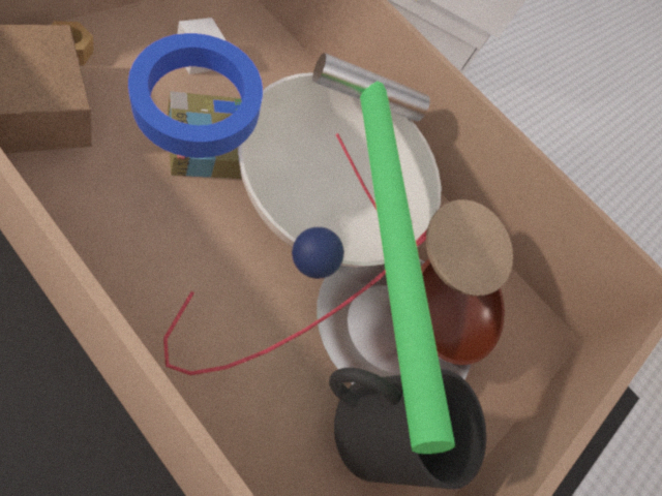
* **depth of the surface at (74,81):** 18.3 inches
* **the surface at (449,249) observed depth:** 19.1 inches
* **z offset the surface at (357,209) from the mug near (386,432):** 7.3 inches
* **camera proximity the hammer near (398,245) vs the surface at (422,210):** the hammer near (398,245)
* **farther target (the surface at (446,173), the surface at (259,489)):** the surface at (446,173)
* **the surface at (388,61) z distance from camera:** 23.0 inches
